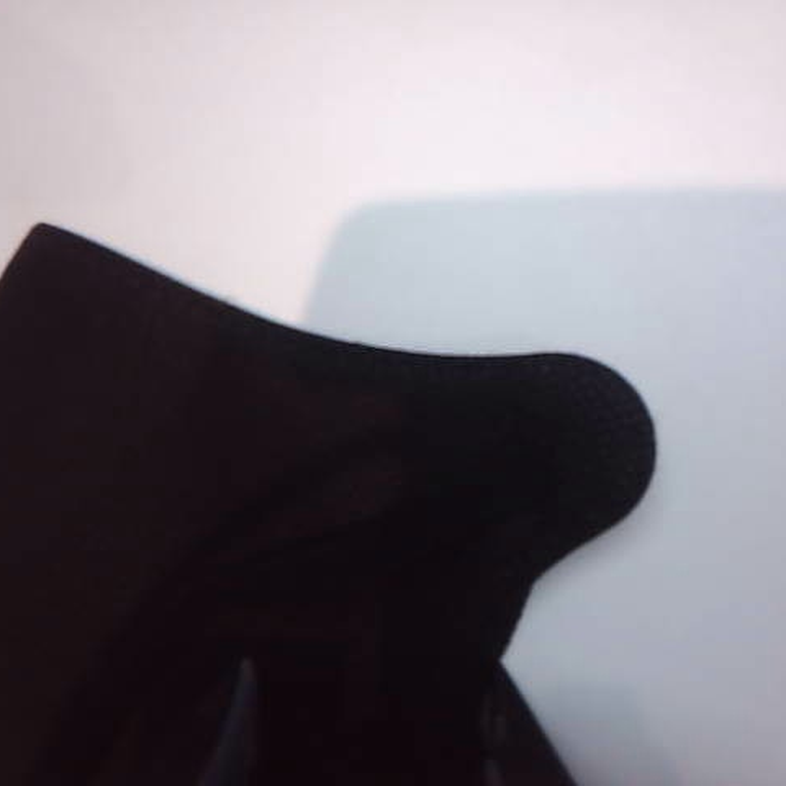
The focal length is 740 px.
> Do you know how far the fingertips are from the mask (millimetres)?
around 32 millimetres
